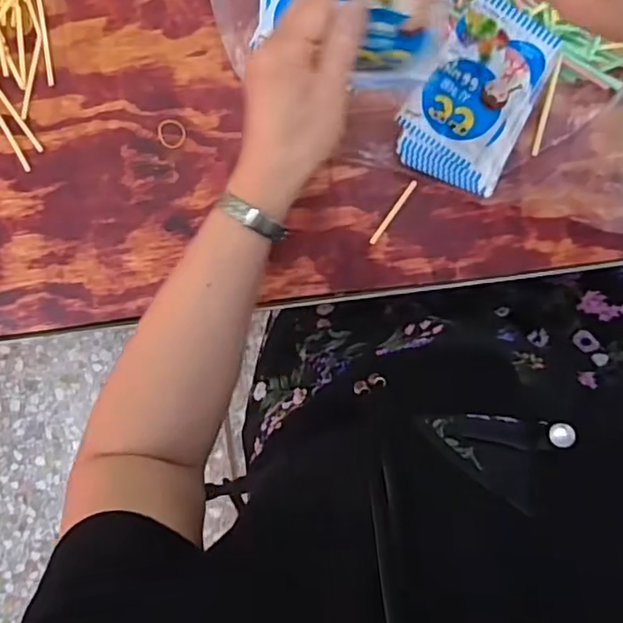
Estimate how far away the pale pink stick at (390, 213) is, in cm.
47.5
